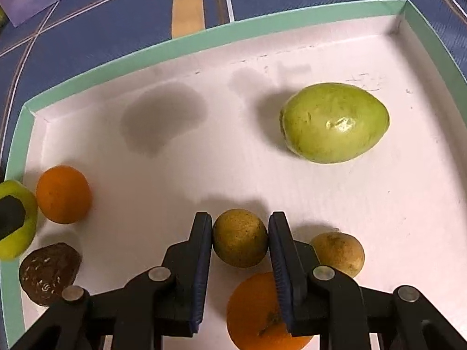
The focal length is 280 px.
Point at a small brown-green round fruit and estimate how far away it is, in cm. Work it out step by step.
Position in the image: (241, 239)
Edges: (240, 208), (240, 268)
Span in pixels = 268 − 208 = 60 px
Physical span ≈ 2.6 cm
Distance = focal length × physical span / span in pixels = 280 × 2.6 / 60 = 12.1 cm
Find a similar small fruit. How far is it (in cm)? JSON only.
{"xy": [338, 253], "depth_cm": 10.7}
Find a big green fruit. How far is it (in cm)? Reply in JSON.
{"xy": [335, 129], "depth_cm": 11.7}
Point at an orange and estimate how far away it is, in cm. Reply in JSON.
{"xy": [266, 322], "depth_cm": 9.1}
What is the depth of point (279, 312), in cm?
9.1
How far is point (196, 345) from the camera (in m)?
0.12
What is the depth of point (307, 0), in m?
0.19
